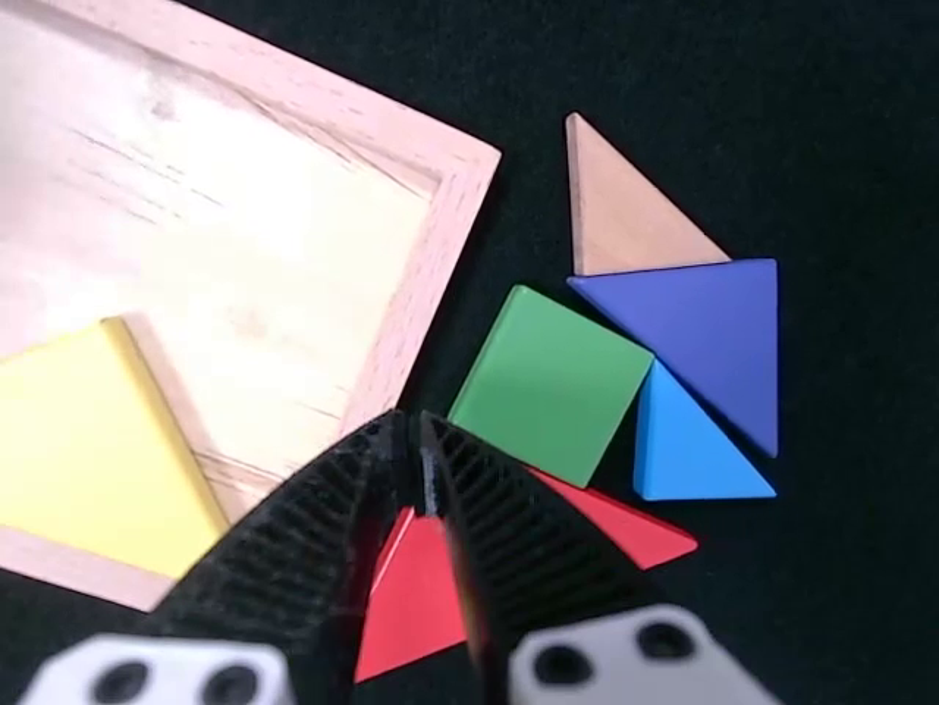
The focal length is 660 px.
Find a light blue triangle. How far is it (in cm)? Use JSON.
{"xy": [685, 458], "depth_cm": 16.2}
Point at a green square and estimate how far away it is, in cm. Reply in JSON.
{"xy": [549, 389], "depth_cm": 15.4}
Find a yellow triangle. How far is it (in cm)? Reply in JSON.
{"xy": [103, 478], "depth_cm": 14.3}
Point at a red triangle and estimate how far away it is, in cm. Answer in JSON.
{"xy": [647, 539], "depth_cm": 16.3}
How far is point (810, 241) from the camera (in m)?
0.16
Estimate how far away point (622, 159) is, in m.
0.15
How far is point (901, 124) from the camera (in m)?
0.16
